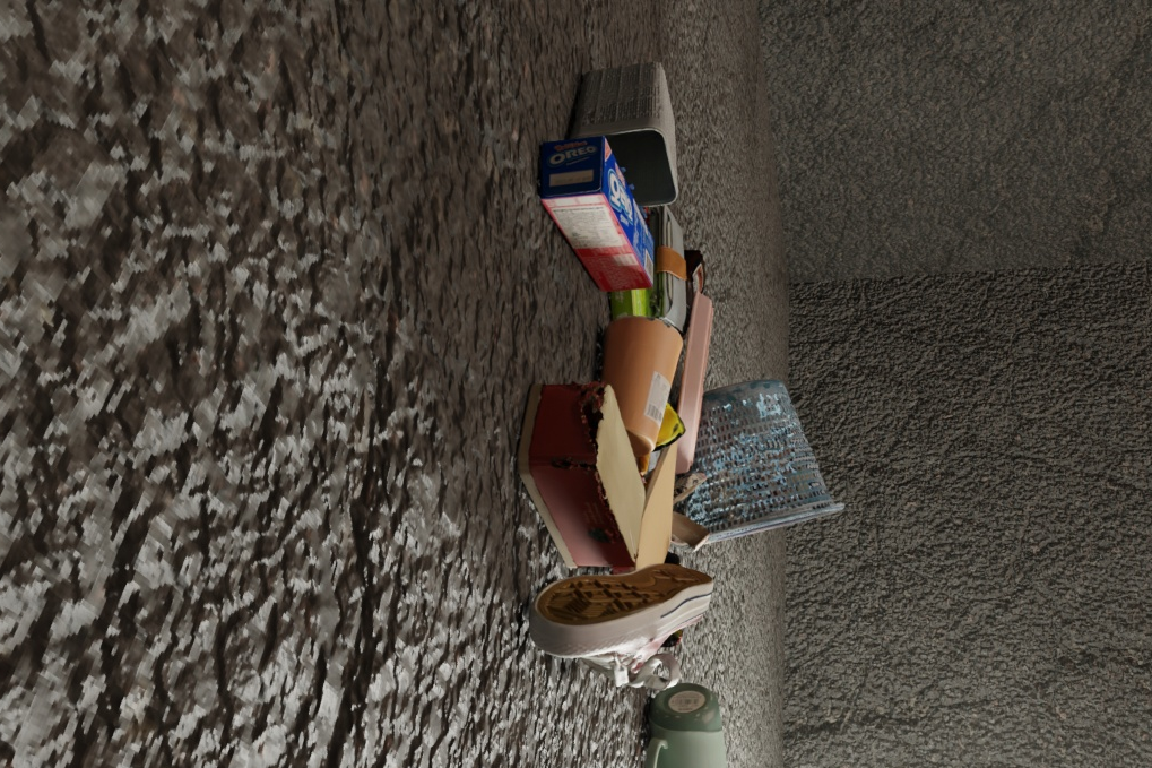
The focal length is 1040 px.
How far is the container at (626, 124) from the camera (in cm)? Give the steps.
Edges: (644, 62), (644, 206)
Real size ≈ 13.6 cm
Apparent size = 206 − 62 = 144 px
Depth = focal length × real size / apparent size = 1040 × 13.6 / 144 = 98.2 cm
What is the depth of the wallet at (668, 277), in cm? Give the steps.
Edges: (668, 206), (671, 326)
Real size ≈ 13.5 cm
Apparent size = √((671 − 668)² + (326 − 206)²) = 120 px
Depth = focal length × real size / apparent size = 1040 × 13.5 / 120 = 117.0 cm
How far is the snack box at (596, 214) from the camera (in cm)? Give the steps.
Edges: (558, 140), (633, 289)
Real size ≈ 15.0 cm
Apparent size = √((633 − 558)² + (289 − 140)²) = 167 px
Depth = focal length × real size / apparent size = 1040 × 15.0 / 167 = 93.4 cm
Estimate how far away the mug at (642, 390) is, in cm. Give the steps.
Edges: (670, 325), (634, 455)
Real size ≈ 13.1 cm
Apparent size = √((670 − 634)² + (455 − 325)²) = 135 px
Depth = focal length × real size / apparent size = 1040 × 13.1 / 135 = 100.9 cm
